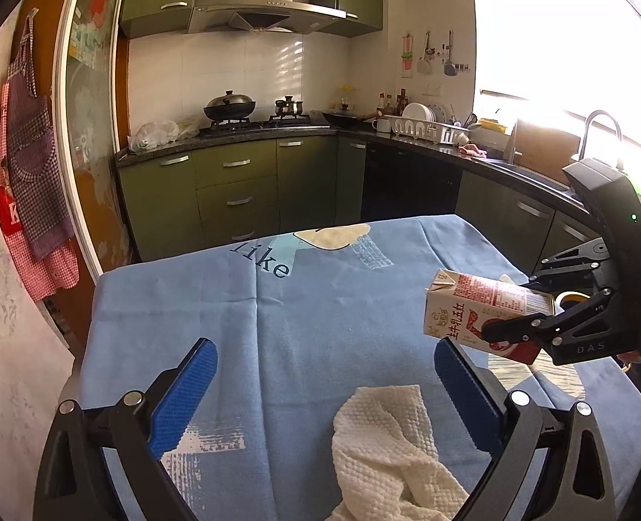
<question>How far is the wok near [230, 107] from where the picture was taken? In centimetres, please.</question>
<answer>129.6 cm</answer>
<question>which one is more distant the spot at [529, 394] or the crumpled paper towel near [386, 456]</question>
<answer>the spot at [529, 394]</answer>
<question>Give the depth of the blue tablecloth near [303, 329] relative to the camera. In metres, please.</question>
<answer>0.265 m</answer>
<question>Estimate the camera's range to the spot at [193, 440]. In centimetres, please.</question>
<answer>15.6 cm</answer>
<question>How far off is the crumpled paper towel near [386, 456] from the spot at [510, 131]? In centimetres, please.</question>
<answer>156.8 cm</answer>
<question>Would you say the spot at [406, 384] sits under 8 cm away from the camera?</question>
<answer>nope</answer>
